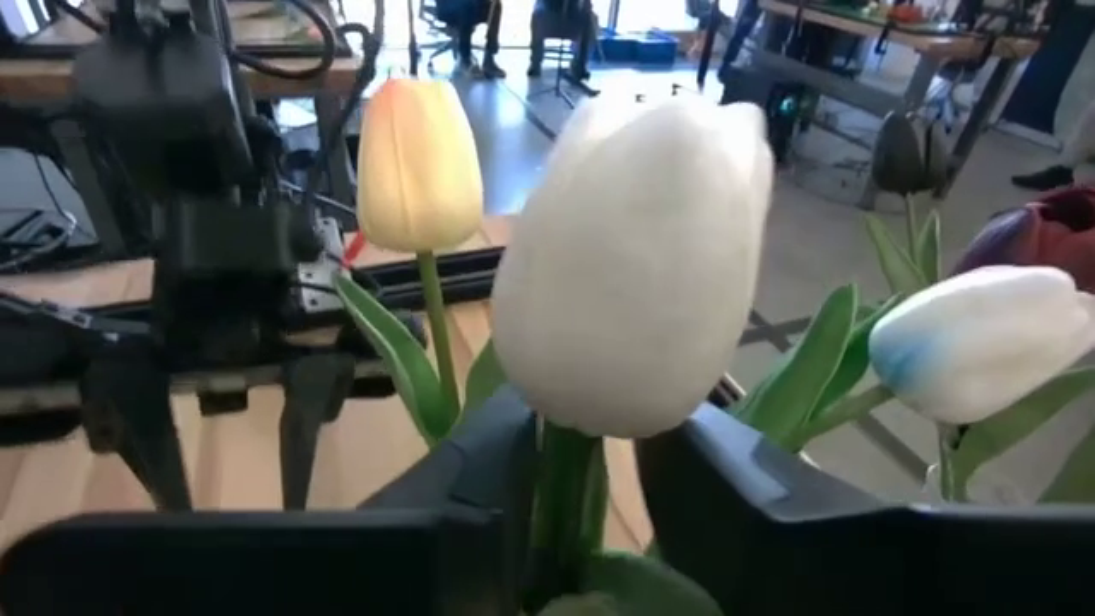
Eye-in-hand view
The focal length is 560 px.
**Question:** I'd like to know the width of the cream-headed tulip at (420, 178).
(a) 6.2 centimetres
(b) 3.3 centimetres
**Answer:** b

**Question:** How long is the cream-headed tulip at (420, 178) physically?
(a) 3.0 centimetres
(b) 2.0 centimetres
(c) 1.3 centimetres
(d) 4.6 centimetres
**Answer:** d

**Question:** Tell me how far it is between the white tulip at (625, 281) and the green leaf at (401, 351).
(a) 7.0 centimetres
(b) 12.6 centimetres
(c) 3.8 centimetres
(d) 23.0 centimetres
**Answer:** b

